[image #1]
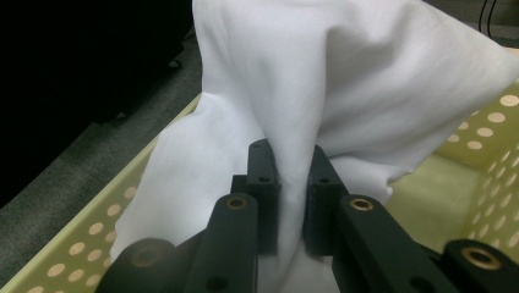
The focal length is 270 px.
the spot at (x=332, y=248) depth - 0.08 meters
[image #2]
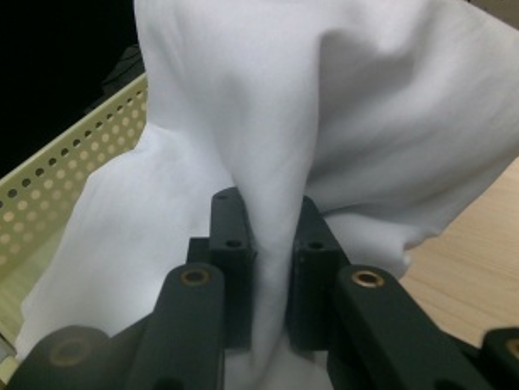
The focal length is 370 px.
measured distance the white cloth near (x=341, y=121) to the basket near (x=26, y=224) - 0.34 meters
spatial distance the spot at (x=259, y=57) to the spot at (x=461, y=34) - 0.05 meters
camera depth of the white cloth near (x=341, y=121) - 0.10 meters
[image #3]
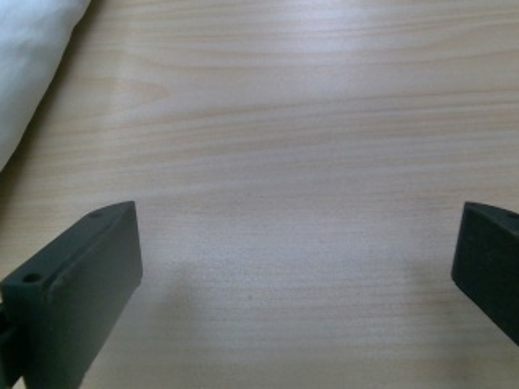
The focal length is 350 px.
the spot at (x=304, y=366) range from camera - 0.10 meters
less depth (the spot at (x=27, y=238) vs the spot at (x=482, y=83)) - the spot at (x=27, y=238)
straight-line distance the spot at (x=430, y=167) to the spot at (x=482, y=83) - 0.05 meters
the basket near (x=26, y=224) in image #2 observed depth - 0.33 meters
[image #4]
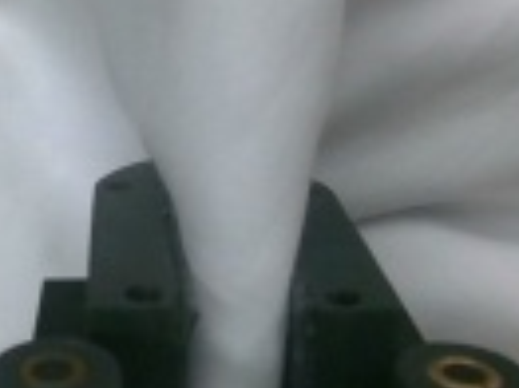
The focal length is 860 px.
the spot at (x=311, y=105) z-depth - 0.09 meters
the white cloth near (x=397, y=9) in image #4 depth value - 0.09 meters
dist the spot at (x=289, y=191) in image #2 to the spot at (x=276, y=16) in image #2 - 0.05 meters
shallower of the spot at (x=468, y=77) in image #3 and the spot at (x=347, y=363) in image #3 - the spot at (x=347, y=363) in image #3
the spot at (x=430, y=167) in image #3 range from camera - 0.13 meters
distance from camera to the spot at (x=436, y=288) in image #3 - 0.11 meters
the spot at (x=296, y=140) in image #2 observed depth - 0.09 meters
